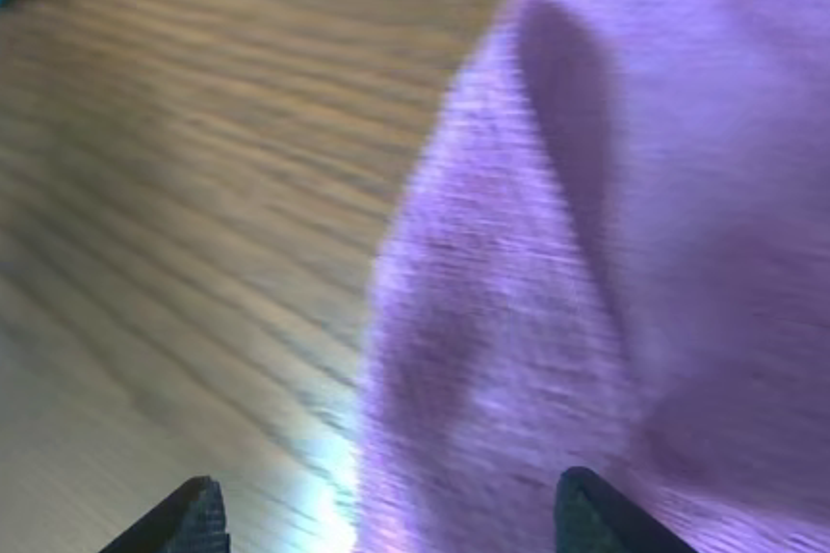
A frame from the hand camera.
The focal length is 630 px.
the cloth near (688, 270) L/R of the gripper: Right.
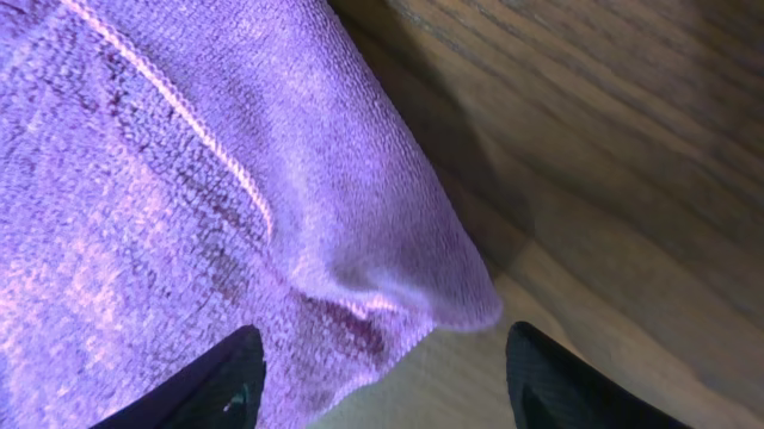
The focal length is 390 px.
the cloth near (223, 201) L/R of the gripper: Left.
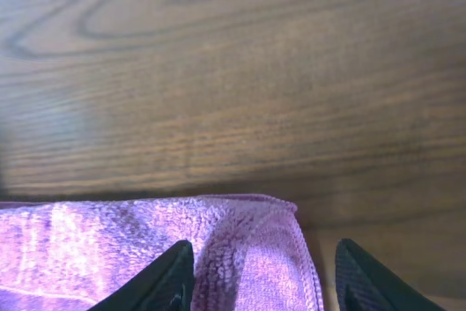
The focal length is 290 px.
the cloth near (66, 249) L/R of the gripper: Left.
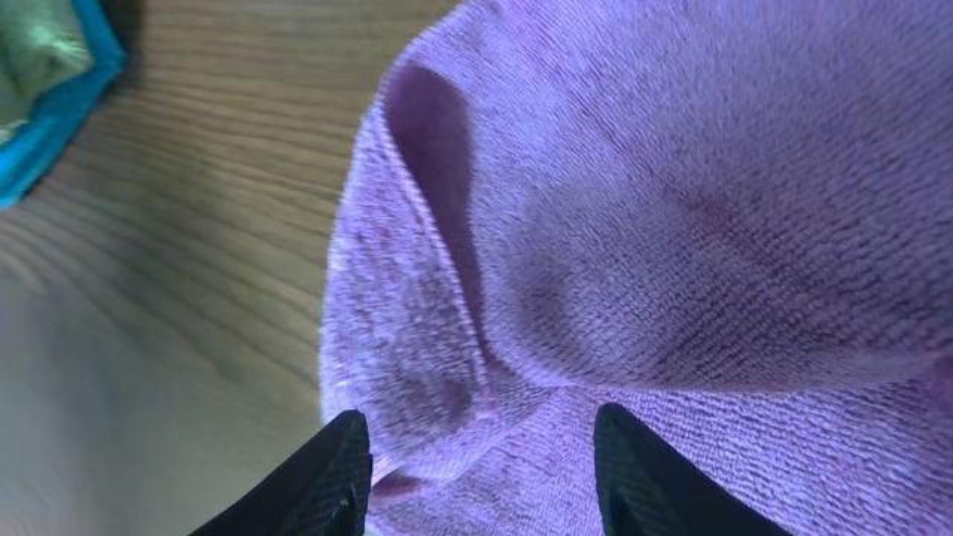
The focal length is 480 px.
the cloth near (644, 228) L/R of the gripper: Right.
